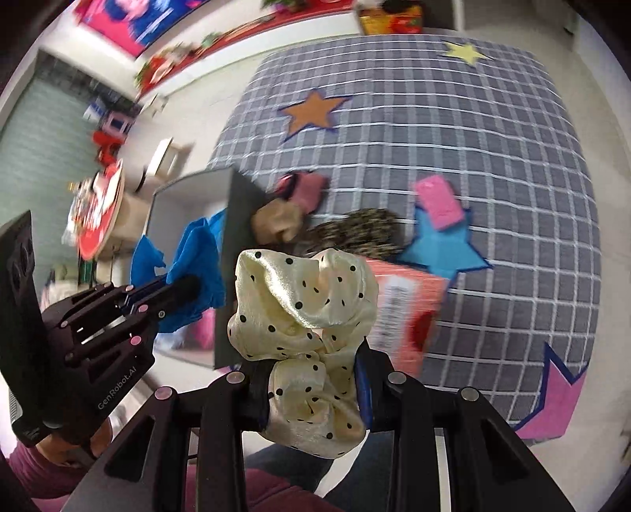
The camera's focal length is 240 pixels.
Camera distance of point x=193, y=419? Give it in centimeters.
6.2 centimeters
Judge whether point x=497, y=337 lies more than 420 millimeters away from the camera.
no
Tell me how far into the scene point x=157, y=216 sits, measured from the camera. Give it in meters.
0.372 meters
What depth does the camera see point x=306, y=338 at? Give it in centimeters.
9.0 centimeters
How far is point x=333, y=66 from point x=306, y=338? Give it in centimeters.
55.9 centimeters
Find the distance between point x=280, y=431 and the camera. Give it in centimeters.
7.1 centimeters
